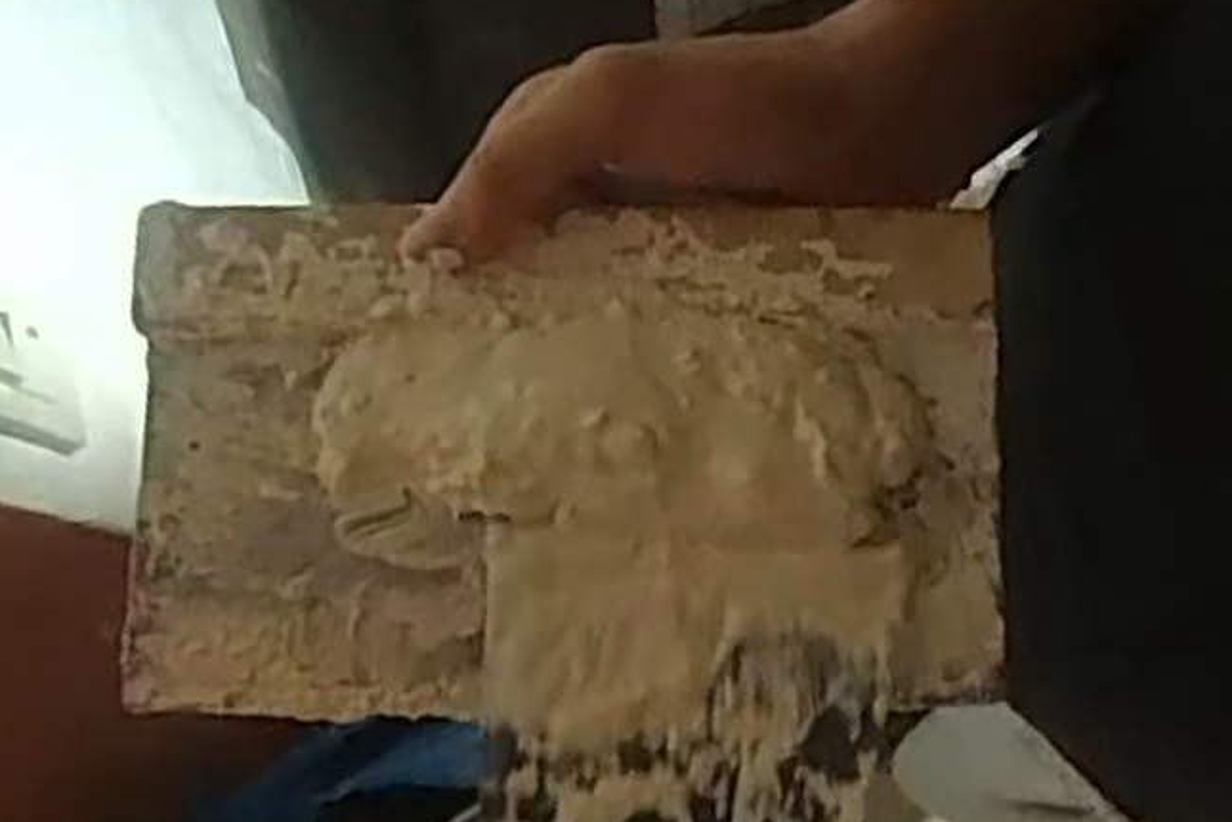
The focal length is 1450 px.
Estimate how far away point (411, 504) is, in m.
0.32
